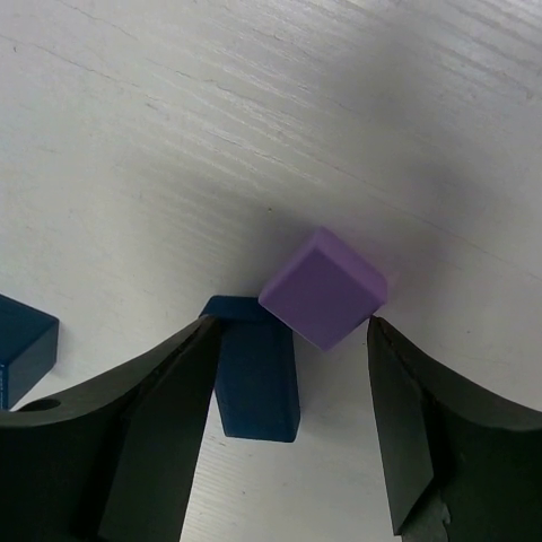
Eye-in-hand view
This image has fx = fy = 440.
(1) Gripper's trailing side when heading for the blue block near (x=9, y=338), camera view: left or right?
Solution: right
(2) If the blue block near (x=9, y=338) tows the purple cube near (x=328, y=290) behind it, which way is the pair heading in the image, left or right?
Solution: left
